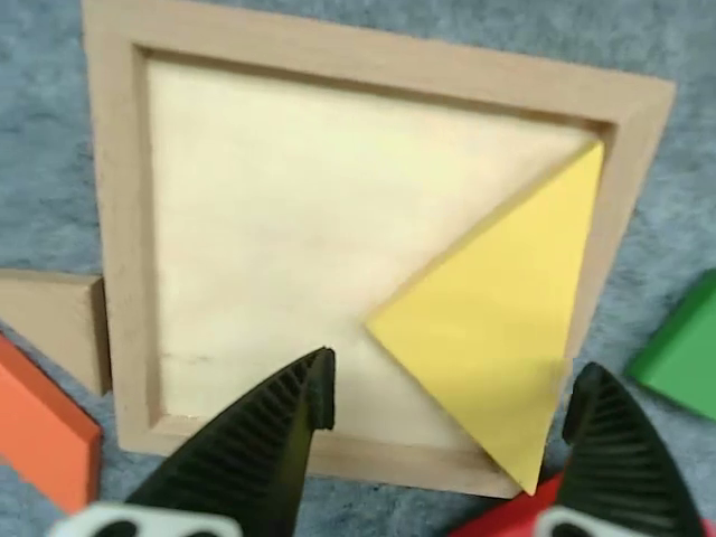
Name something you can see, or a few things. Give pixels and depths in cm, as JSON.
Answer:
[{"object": "yellow triangle", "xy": [503, 326], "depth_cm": 12.6}, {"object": "square wooden tray", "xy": [369, 50], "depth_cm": 10.3}]

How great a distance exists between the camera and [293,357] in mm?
140

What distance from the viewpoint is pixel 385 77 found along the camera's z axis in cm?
10.5

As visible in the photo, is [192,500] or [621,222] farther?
[621,222]

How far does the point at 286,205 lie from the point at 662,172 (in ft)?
0.30

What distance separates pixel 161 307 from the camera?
0.13 m

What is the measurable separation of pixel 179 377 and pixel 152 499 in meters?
0.07

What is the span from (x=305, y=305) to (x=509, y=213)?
0.187 feet

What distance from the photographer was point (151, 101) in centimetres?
11.3

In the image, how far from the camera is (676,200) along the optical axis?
123mm

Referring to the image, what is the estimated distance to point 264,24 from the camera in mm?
101

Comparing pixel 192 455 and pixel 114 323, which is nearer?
pixel 192 455

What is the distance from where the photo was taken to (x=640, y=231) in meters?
0.13

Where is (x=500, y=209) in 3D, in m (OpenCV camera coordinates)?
(0.031, -0.014, 0.119)

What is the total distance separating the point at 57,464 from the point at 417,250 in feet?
0.41

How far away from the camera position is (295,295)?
5.21 inches

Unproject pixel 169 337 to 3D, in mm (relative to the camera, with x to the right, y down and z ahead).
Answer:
(-55, 19, 139)

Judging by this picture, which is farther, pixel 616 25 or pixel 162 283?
pixel 162 283
